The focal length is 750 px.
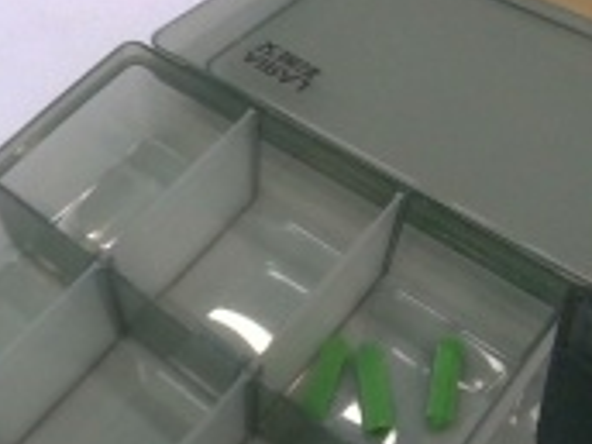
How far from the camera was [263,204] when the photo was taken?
24.6 cm

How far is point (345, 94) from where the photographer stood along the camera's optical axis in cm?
25.9

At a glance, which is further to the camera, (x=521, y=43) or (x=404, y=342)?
(x=521, y=43)

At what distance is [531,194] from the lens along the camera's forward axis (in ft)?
0.805

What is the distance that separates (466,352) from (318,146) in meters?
0.071

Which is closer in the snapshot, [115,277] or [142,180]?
[115,277]

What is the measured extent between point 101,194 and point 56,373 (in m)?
0.072

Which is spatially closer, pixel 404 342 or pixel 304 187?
pixel 404 342

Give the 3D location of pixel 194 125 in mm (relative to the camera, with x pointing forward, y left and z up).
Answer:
(245, 34, 31)

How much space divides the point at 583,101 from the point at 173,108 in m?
0.135

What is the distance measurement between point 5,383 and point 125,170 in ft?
0.317

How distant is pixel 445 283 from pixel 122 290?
96 mm

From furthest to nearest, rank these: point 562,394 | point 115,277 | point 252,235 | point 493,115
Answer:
point 493,115 > point 252,235 > point 115,277 > point 562,394

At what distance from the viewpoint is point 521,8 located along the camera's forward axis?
0.295 m

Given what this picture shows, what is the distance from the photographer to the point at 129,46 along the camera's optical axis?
0.229m

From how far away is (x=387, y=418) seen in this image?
0.668ft

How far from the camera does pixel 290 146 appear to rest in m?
0.219

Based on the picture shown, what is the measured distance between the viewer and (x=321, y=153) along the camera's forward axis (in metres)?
0.214

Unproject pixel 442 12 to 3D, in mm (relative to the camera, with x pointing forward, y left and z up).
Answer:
(291, -51, 76)

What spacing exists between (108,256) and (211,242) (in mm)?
54

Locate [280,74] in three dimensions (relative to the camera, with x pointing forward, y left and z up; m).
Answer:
(0.255, 0.006, 0.049)

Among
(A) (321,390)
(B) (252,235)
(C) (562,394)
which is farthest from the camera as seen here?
(B) (252,235)

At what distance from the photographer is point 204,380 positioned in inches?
8.01
